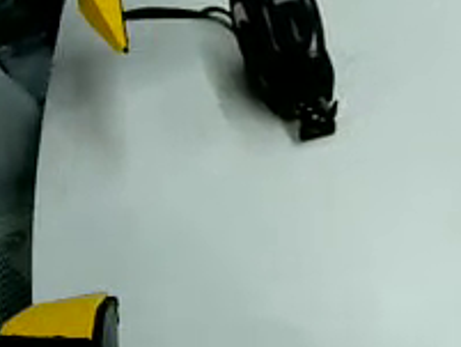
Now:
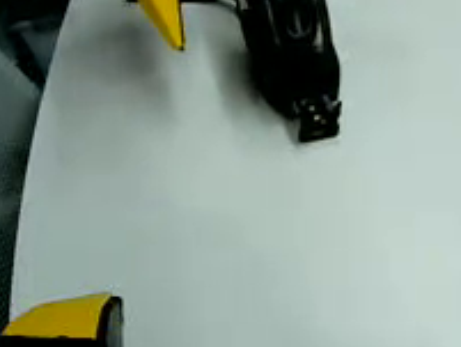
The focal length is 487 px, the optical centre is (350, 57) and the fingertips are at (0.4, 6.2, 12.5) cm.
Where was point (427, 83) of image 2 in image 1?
[414, 85]
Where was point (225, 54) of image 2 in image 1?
[221, 62]
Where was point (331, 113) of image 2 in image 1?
[328, 113]
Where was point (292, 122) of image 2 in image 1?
[291, 123]
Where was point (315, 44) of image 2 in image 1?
[310, 50]
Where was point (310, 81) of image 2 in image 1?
[308, 84]
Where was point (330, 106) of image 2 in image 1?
[326, 106]
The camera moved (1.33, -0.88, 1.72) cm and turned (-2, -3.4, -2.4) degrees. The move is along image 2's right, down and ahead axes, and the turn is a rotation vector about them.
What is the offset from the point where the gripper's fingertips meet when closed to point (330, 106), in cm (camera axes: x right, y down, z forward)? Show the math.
Same point in image 1: (326, 106)
Lens distortion: small
With the camera's turn undone = (326, 106) rotated by (2, 3.4, 2.4) degrees = (353, 88)
Disparity in x = 353 - 330 = 23 px
Pixels from centre = 353 - 350 = 3 px
Depth = (focal length × move right - pixels from centre × move ahead) / disparity = (487 × 1.33 - 3 × 1.72) / 23 = (647.71 - 5.16) / 23 = 642.55 / 23 = 27.9 cm
Right of the camera = (x - centre x) × depth / focal length = (330 - 350) × 27.9 / 487 = -1.1 cm
Down from the camera = (y - centre y) × depth / focal length = (106 - 57) × 27.9 / 487 = 2.8 cm
Offset = (right, down, depth) - fingertips = (-1.1, 2.8, 27.9) - (0.4, 6.2, 12.5) = (-1.5, -3.4, 15.4) cm
Between the fingers? no
